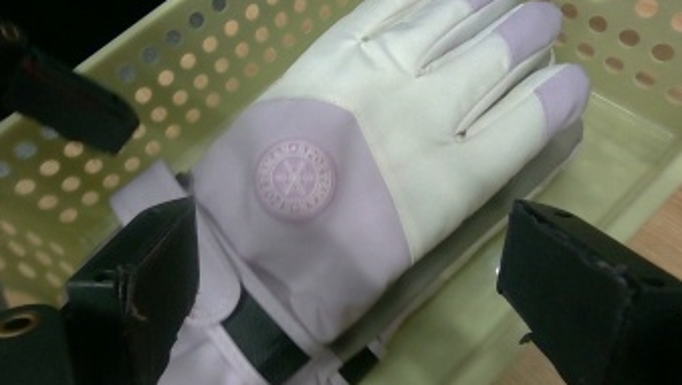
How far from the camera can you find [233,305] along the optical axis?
14.8 centimetres

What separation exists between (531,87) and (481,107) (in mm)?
20

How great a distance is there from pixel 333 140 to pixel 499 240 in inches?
3.81

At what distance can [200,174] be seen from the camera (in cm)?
17.4

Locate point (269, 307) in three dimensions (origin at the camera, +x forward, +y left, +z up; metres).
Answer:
(0.149, 0.025, -0.040)

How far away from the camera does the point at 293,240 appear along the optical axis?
0.16 meters

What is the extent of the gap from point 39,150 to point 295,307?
146 mm

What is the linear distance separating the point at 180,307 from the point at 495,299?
152 mm

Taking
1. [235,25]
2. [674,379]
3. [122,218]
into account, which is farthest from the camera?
[235,25]

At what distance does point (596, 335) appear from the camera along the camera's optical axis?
0.242ft

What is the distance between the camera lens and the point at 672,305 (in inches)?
2.63

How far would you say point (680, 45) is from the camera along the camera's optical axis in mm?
196

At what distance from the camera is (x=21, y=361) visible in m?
0.05

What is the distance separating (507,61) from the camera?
17.3 centimetres

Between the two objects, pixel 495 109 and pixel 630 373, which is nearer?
pixel 630 373

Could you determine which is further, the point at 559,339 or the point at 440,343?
the point at 440,343

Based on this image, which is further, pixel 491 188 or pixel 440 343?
pixel 440 343

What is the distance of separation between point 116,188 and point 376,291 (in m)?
0.17

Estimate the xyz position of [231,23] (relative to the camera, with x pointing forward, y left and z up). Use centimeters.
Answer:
(23.1, 5.9, 9.0)

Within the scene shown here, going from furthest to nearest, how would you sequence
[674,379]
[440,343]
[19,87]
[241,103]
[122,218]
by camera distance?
[241,103] > [440,343] > [122,218] > [19,87] > [674,379]

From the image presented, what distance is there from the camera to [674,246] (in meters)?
0.20

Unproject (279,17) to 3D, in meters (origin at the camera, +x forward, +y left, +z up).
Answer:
(0.251, 0.035, 0.100)

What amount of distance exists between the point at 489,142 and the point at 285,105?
0.08 m
